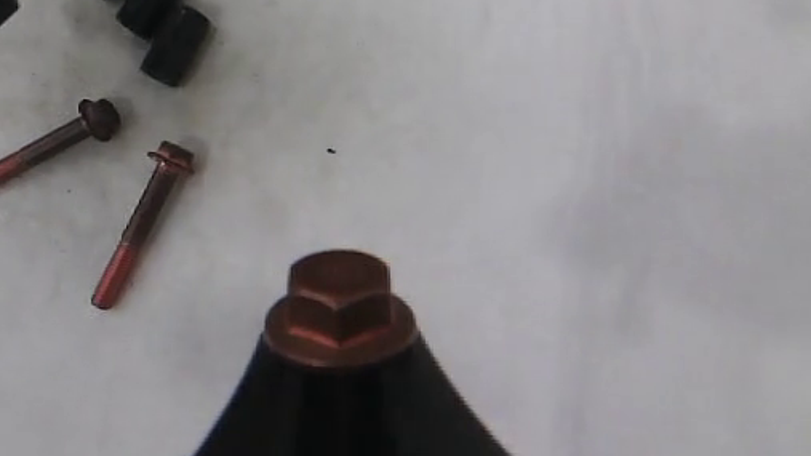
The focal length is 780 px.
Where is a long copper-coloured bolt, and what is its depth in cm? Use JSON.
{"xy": [175, 162], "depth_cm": 32.0}
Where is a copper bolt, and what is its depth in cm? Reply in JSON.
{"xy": [338, 320], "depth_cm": 9.8}
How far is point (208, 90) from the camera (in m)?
0.335
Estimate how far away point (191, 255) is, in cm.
32.2
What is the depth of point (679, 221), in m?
0.279
